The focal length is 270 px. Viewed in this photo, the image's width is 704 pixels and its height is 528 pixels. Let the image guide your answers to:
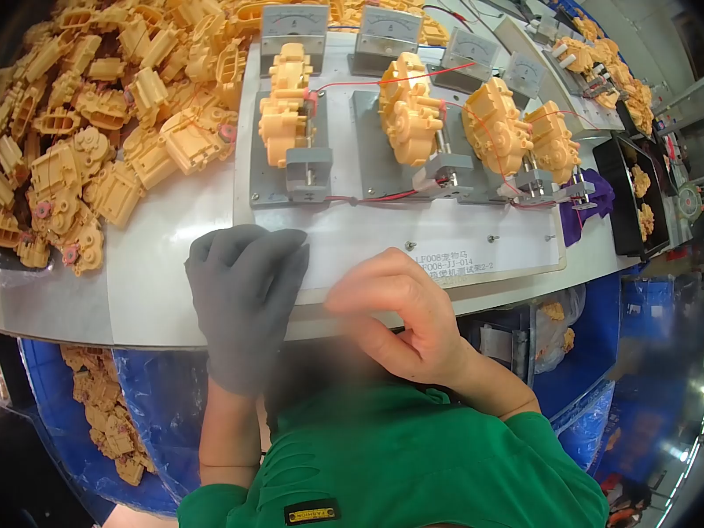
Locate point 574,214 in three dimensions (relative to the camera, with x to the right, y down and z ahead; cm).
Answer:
(41.2, -9.0, 37.0)

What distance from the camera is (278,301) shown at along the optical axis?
19.2 cm

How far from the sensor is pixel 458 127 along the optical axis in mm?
255

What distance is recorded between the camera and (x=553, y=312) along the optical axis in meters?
0.681

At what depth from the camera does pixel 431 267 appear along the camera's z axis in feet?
0.809

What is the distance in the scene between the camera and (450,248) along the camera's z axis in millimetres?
252

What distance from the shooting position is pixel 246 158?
0.213 meters

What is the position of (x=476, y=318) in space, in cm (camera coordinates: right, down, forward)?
(32.5, 14.4, 64.3)

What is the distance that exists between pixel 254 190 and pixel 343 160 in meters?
0.086

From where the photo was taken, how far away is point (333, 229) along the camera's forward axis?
0.755 ft

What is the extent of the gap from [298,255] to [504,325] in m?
0.512

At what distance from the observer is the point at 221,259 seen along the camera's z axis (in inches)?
6.88

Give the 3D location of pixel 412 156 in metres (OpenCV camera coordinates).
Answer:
(0.045, -0.080, 0.187)

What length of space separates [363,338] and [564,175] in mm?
277

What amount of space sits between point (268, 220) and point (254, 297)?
0.248ft

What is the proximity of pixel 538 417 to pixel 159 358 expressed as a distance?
572 mm

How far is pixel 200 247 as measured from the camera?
0.181 metres
